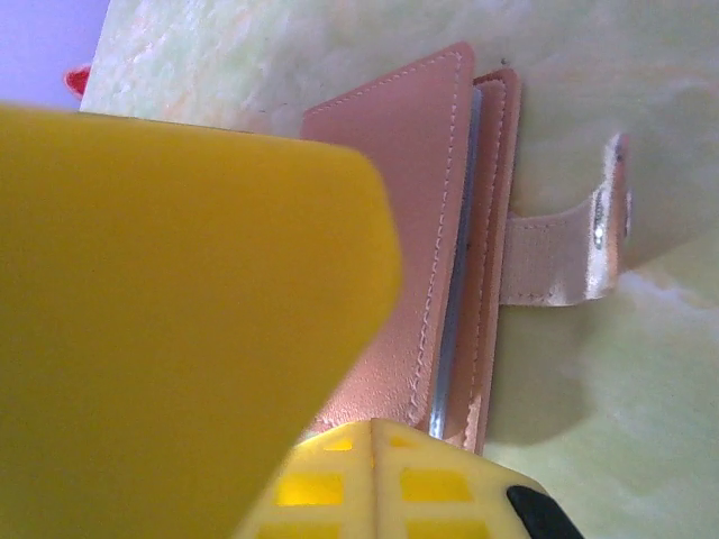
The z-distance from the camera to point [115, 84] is 37.7 centimetres.
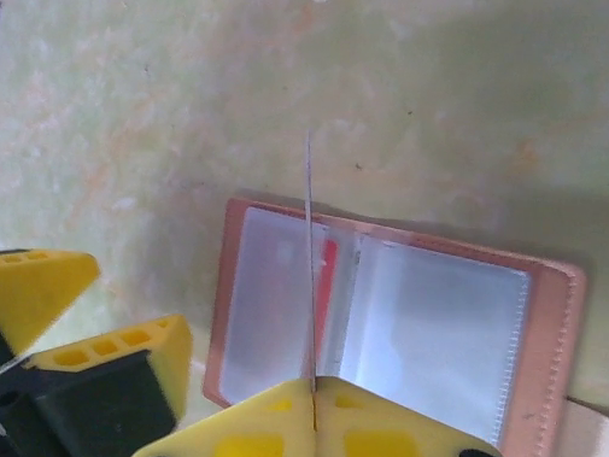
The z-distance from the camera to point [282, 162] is 22.4 centimetres.
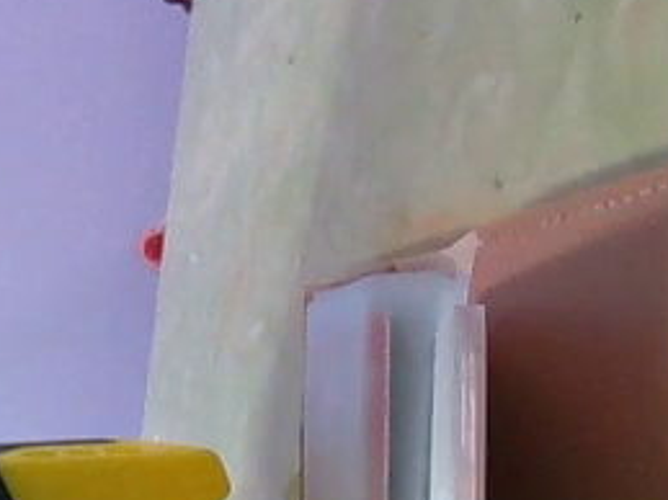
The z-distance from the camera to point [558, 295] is 13.0 centimetres.
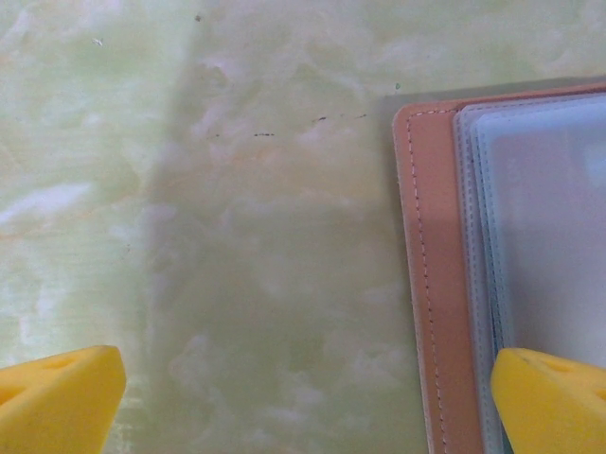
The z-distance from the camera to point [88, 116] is 10.7 centimetres.
